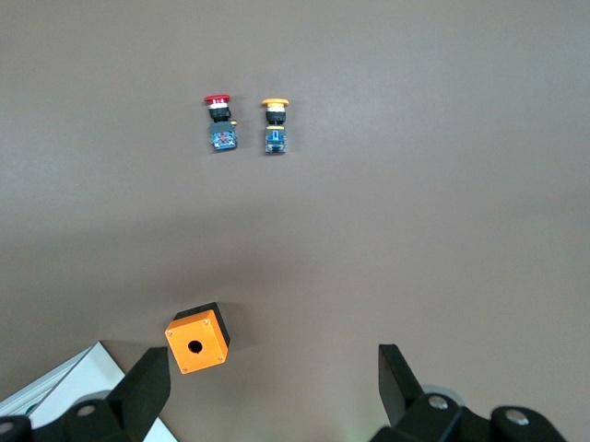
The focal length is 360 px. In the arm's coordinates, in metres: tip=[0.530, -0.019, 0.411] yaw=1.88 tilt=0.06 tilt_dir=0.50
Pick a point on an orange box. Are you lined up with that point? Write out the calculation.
Orange box: pixel (197, 336)
Going straight down, the gripper lands at: (284, 215)
Error right in the picture ≈ -0.134 m
Error up in the picture ≈ -0.176 m
Picture right, in the arm's axes = (cos(yaw), sin(yaw)) = (cos(1.88), sin(1.88)) = (-0.304, 0.953)
Picture up, in the arm's axes = (-sin(yaw), cos(yaw)) = (-0.953, -0.304)
Move = error right × picture right + error up × picture up = -0.134 × (-0.304, 0.953) + (-0.176) × (-0.953, -0.304) = (0.208, -0.074) m
New position = tip + move = (0.530, -0.019) + (0.208, -0.074) = (0.738, -0.093) m
Length of the move = √(0.208² + (-0.074)²) = 0.221 m
Lined up (within 0.02 m)? 0.221 ≥ 0.02, so no
